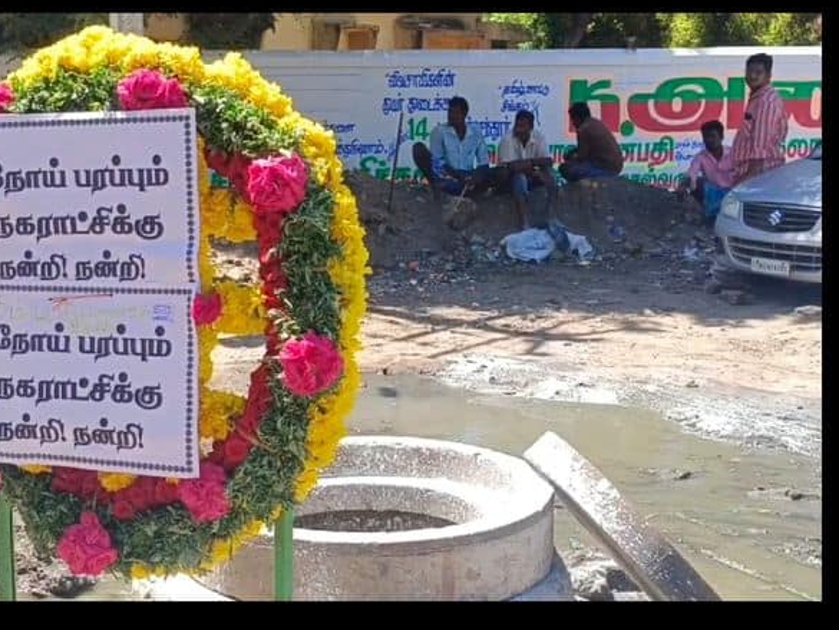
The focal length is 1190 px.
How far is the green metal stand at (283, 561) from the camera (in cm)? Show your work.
Edge pixels: (283, 512), (283, 601)
Real size ~ 28.0 cm
Size in the image = 601 - 512 = 89 px
Depth = focal length * real size / size in the image = 1190 * 28.0 / 89 = 374.4 cm
